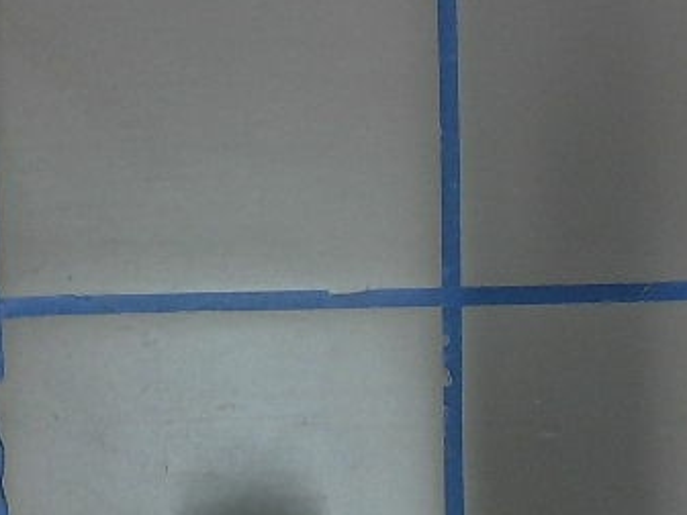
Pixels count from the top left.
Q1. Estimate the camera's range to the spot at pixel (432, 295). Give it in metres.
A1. 0.493

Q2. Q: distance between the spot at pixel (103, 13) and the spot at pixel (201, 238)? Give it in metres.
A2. 0.125

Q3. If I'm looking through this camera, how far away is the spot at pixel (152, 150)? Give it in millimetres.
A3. 501

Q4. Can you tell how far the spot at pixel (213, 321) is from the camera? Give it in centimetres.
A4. 50.4

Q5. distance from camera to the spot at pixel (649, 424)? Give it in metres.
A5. 0.488

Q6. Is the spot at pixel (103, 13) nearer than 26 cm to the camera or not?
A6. Nope

